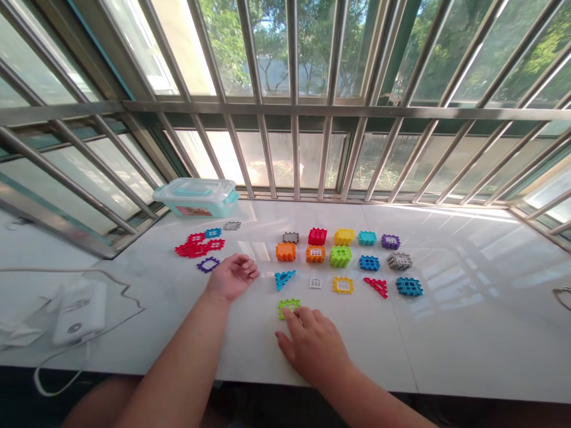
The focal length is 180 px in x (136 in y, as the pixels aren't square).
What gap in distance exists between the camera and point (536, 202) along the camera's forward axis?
0.620m

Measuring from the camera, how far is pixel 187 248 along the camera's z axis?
1.989ft

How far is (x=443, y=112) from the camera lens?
449 mm

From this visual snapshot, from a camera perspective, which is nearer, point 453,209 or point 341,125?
point 341,125

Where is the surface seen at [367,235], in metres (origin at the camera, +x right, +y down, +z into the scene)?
(0.262, 0.091, 0.553)

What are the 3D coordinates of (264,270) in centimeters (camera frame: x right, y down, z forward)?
(-5.4, 20.5, 51.4)

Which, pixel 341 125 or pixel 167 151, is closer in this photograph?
pixel 341 125

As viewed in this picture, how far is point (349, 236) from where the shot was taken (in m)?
0.534

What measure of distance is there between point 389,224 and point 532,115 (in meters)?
0.620

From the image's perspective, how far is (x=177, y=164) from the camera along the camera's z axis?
820mm

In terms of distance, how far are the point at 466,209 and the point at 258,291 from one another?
3.119 feet

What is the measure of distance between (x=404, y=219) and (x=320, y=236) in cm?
53.1

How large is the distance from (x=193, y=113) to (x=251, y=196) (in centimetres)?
39.3

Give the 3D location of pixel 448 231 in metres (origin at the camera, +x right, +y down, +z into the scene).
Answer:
(0.847, 0.123, 0.853)

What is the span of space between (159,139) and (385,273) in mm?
961

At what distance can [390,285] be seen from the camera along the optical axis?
0.443 m

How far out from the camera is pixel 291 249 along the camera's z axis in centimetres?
52.3

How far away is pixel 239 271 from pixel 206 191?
394mm

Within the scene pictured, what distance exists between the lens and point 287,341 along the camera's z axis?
1.127 feet

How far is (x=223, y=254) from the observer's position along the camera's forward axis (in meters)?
0.586
